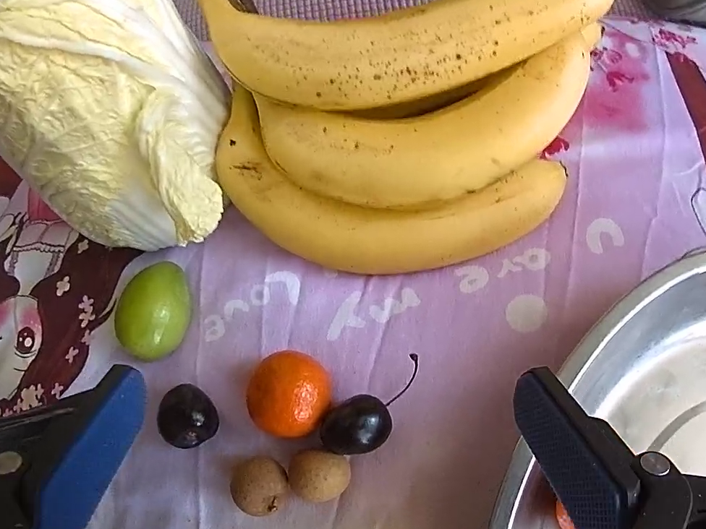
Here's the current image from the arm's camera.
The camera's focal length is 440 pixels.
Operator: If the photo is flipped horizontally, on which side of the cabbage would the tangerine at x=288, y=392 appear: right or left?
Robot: Left
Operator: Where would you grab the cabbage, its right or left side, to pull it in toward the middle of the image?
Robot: Right
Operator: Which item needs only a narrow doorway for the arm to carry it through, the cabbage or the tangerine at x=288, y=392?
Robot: The tangerine
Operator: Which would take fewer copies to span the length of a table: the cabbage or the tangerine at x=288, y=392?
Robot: The cabbage
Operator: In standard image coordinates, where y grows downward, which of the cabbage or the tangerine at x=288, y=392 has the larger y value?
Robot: The tangerine
